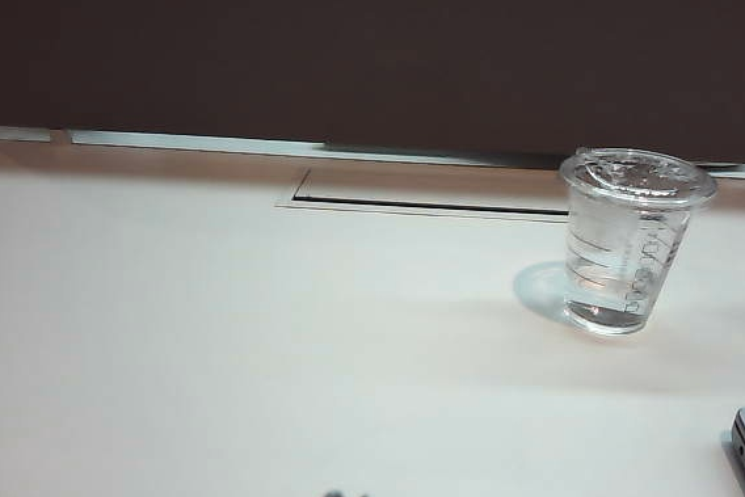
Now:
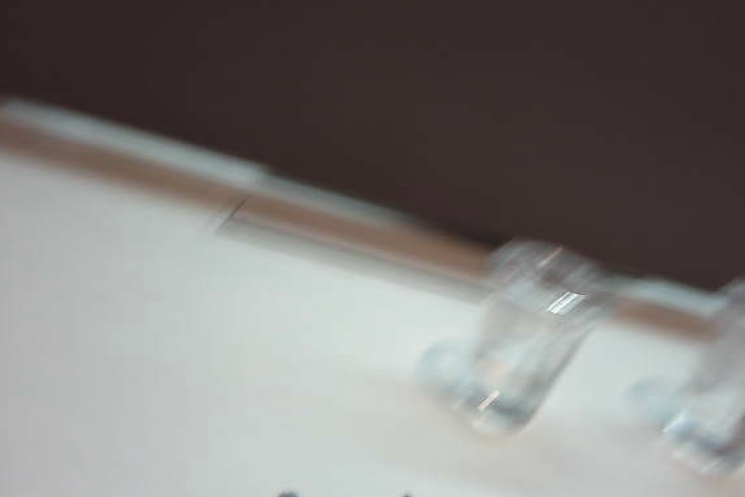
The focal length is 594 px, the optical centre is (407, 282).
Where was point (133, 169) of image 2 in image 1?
[199, 167]
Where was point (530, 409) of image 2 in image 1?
[644, 310]
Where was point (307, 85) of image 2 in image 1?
[341, 37]
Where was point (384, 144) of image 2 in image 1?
[432, 77]
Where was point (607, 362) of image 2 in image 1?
[722, 246]
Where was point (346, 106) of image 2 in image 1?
[385, 48]
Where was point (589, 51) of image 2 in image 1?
out of view
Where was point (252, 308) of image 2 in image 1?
[336, 269]
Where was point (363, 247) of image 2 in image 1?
[434, 188]
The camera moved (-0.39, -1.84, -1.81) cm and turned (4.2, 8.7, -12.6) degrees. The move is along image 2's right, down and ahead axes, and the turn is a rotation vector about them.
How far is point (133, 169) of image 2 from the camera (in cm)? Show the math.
Match in image 1: (199, 167)
Lens distortion: small
With the camera's turn undone = (199, 167) rotated by (-4.2, -8.7, 12.6) degrees = (124, 151)
Parallax in y = 151 - 169 = -18 px
Pixels from centre = 151 - 282 = -131 px
Depth = (focal length * move down - pixels from centre * move ahead) / parallax = (594 * (-1.84) - (-131) * (-1.81)) / (-18) = (-1092.96 - 237.11) / (-18) = -1330.07 / (-18) = 73.9 cm
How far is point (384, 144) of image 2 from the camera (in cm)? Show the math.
Match in image 1: (432, 77)
Lens distortion: small
With the camera's turn undone = (432, 77) rotated by (-4.2, -8.7, 12.6) degrees = (381, 125)
Parallax in y = 125 - 144 = -19 px
Pixels from centre = 125 - 282 = -157 px
Depth = (focal length * move down - pixels from centre * move ahead) / parallax = (594 * (-1.84) - (-157) * (-1.81)) / (-19) = (-1092.96 - 284.17) / (-19) = -1377.13 / (-19) = 72.5 cm
